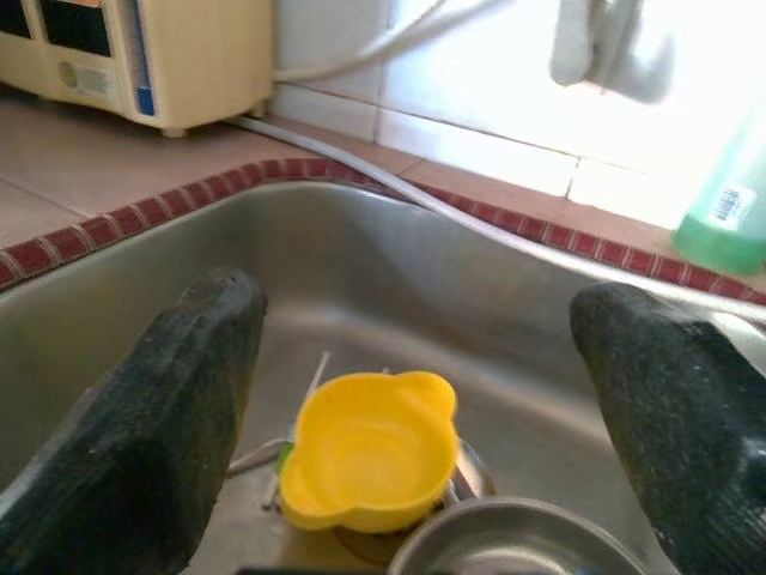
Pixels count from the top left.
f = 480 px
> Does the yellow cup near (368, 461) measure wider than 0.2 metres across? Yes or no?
no
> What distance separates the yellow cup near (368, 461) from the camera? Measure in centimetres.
30.7 centimetres
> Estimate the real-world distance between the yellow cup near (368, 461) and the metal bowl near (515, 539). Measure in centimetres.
10.2 centimetres
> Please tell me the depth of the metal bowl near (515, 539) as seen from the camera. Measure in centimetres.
29.3 centimetres
